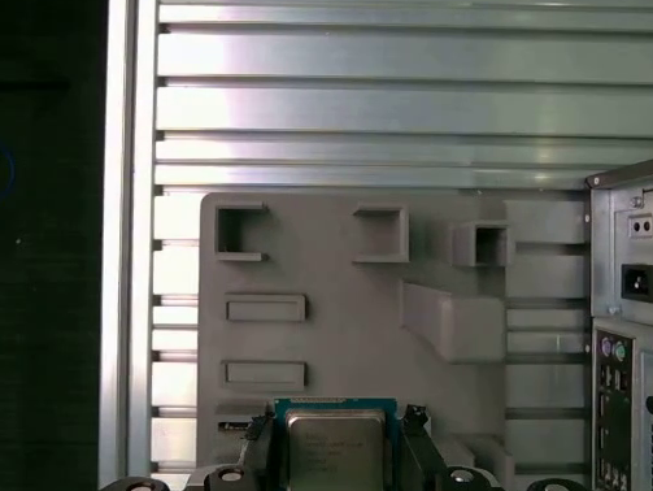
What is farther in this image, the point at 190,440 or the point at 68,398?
the point at 68,398

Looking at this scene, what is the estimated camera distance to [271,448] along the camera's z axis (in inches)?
5.22

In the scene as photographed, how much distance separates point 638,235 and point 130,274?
0.351 meters

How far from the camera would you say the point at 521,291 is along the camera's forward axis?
381mm

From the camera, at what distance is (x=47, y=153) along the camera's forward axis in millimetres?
1196

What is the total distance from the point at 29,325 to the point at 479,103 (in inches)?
46.63

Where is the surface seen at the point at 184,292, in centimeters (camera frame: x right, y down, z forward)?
(-10.3, 3.4, 37.1)

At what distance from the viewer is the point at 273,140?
1.230 ft

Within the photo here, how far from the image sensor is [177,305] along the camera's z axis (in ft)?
1.213

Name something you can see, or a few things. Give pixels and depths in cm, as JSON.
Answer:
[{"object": "cpu", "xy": [332, 465], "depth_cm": 14.4}]

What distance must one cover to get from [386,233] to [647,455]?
20.7 centimetres

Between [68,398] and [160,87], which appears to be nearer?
[160,87]

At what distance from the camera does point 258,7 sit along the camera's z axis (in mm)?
375

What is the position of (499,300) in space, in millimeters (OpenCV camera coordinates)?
(77, 24, 232)

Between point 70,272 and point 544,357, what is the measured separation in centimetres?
111.8

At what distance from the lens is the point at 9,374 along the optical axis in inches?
46.48

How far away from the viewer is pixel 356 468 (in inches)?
5.70
